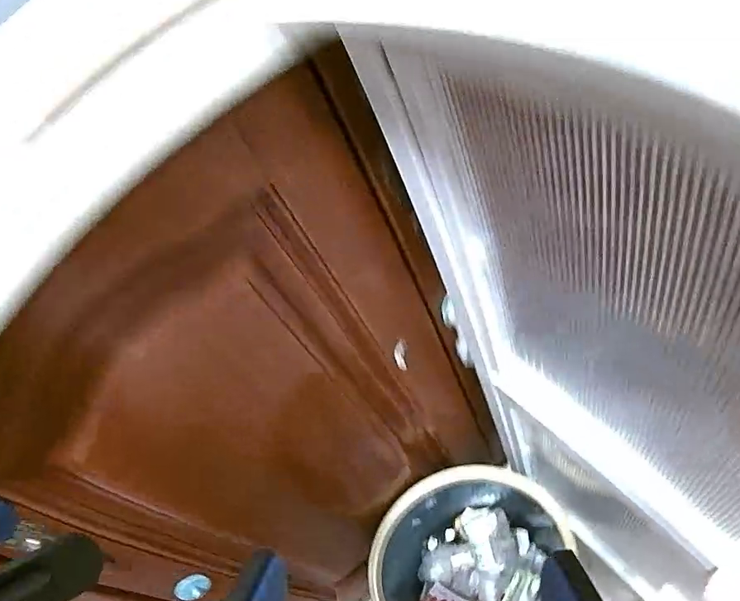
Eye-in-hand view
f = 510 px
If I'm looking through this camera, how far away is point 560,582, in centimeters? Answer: Its depth is about 9.0 centimeters.
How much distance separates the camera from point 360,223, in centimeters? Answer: Looks like 33.4 centimeters.
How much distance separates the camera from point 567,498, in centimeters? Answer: Looks like 52.0 centimeters.
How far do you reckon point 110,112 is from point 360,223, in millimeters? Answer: Just about 180 millimeters.
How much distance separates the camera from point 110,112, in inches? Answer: Looks like 7.7 inches.
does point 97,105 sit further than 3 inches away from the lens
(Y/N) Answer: Y
